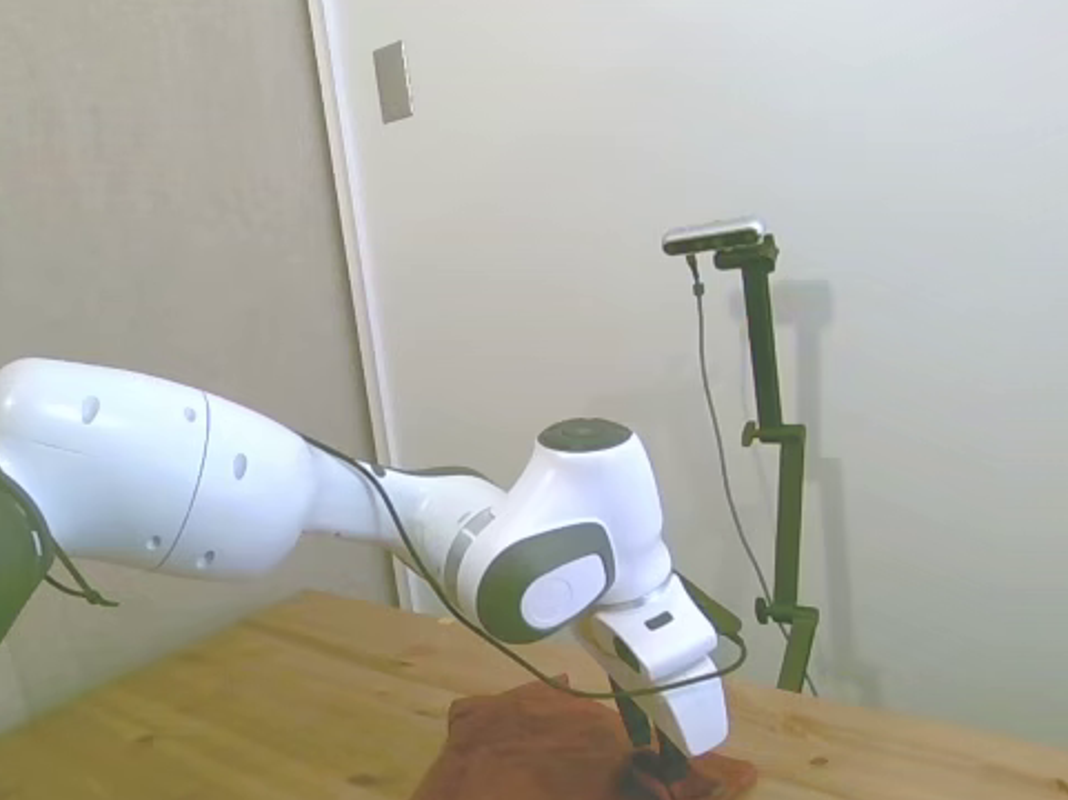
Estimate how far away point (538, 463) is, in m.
0.630
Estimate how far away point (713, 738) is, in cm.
66.4
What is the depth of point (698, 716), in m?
0.653
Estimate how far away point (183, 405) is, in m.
0.475
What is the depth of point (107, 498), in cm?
44.8
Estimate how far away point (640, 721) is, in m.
0.817
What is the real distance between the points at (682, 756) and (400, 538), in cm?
30.3
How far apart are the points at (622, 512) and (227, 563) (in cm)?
28.5
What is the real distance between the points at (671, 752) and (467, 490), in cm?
28.1
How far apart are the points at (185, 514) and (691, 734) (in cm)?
40.9
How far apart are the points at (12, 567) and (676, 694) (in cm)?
45.8
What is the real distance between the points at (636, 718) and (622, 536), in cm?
25.5
